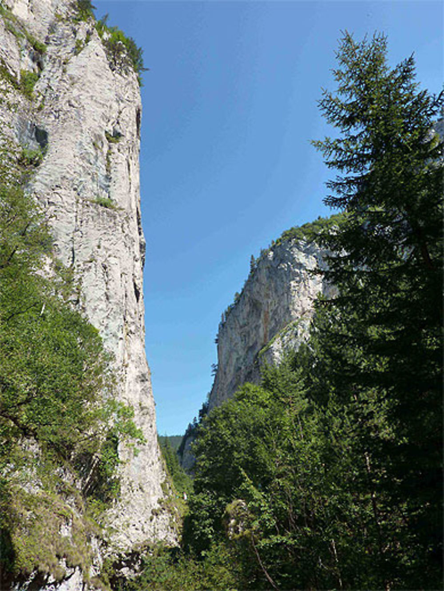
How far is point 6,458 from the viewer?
37.0 ft

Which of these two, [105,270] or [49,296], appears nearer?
[49,296]

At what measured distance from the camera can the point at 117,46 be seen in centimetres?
4550

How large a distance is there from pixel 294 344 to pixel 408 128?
2024 inches

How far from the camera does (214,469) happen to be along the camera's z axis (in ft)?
88.8

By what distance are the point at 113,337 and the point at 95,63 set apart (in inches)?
1429

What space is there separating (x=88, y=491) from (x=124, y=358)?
1098 centimetres

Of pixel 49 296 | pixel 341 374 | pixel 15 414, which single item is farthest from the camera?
pixel 49 296

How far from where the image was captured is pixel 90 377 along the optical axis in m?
19.9

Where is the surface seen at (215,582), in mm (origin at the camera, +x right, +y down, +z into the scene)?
(-281, 12532, 13867)

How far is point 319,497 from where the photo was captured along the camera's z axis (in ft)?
31.6

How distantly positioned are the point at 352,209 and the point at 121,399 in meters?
24.5

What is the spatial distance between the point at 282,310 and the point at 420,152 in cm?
6304

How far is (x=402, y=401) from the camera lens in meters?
6.38

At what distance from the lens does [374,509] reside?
7723 mm

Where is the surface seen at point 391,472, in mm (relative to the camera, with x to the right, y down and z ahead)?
(3398, 3544, 6359)

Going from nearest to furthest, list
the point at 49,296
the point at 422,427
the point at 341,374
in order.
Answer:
the point at 422,427 → the point at 341,374 → the point at 49,296

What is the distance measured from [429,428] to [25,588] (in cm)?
1361

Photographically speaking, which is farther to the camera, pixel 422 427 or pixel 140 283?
pixel 140 283

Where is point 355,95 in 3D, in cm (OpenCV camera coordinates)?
(356, -531, 845)

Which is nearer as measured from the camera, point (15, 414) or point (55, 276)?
point (15, 414)

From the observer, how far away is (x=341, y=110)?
8.61m

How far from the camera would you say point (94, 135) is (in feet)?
117
